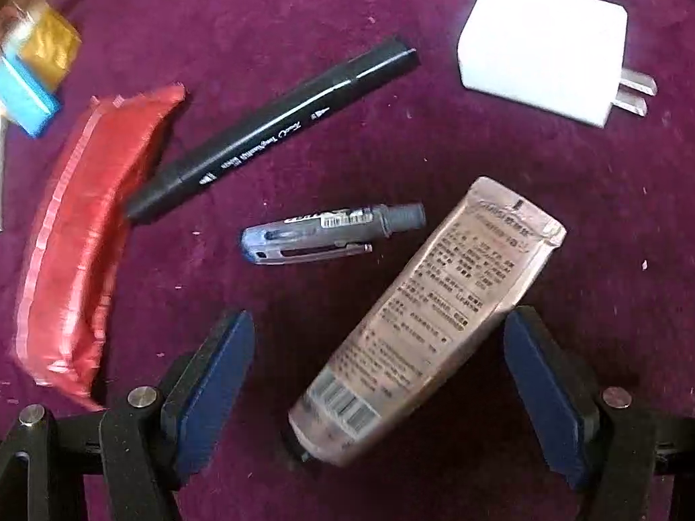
Swiping on a touchscreen showing this image from the white charger straight over to the tan tube, would the swipe go right or left? Left
Someone meant to say 'the right one' of the red packet at [89, 236] and the white charger, as the camera sees them, but said 'the left one' by mistake. Which did they intend, the white charger or the red packet at [89, 236]? The white charger
To list the red packet at [89, 236] after the tan tube when naming things across the image from one edge to the other, which edge, right or left, do you begin at? Right
Scanning this photo from bottom to top, which do you reach first, the white charger or the red packet at [89, 236]? The red packet
